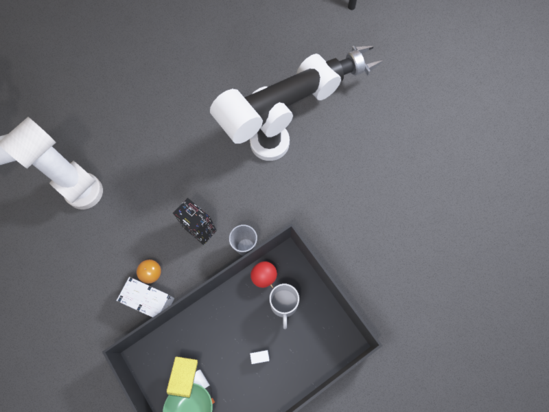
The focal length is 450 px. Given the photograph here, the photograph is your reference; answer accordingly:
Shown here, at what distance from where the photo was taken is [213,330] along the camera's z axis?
4.209 ft

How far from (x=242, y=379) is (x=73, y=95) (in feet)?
3.577

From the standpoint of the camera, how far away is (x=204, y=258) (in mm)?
1355

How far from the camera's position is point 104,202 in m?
1.416

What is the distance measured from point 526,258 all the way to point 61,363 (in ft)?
4.537

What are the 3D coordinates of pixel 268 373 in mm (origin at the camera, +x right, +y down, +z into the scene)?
(-16, 464, 1243)

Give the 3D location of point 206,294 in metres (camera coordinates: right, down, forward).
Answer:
(-0.198, 0.258, 1.317)

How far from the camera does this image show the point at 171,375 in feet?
3.774

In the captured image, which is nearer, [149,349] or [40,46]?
[149,349]

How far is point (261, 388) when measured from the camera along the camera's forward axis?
123.2 cm

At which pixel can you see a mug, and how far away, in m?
(284, 301), 1.303 m

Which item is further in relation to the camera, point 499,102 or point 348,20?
point 348,20

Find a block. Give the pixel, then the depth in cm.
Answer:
[259,357], 122.1 cm

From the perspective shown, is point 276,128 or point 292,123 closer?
point 276,128

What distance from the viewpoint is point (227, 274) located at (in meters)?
1.268

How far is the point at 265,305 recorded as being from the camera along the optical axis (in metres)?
1.304

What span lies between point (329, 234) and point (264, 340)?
14.45 inches

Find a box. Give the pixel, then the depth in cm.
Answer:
(144, 298), 125.0 cm

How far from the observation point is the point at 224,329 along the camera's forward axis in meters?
1.284

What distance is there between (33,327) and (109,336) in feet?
0.736
